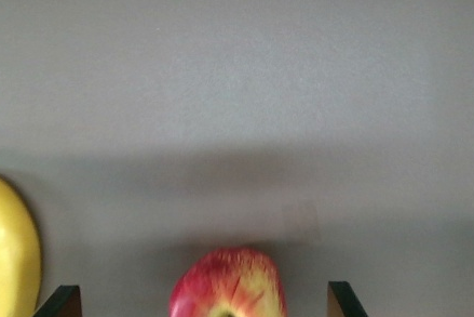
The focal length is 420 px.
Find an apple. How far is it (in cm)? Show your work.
Location: (228, 313)
Edge pixels: (170, 312), (285, 312)
Size in pixels = 285 - 170 = 115 px
Actual size ~ 6.7 cm
Distance from the camera = focal length * actual size / size in pixels = 420 * 6.7 / 115 = 24.5 cm
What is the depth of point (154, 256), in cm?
29.0
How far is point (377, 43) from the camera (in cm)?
28.2
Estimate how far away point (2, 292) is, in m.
0.261
